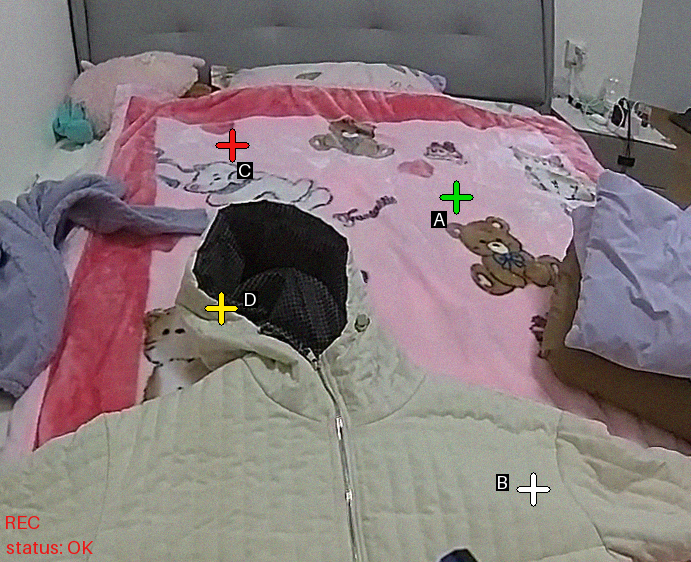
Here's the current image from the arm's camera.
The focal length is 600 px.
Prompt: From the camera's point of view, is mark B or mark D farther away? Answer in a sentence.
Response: Between mark D and mark B, the object deeper in the scene is mark D.

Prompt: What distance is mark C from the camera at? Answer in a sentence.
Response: The distance between the lens and mark C is 1338 millimeters.

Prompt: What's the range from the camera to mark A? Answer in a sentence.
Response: The estimated depth of mark A from the camera is 1192 millimeters.

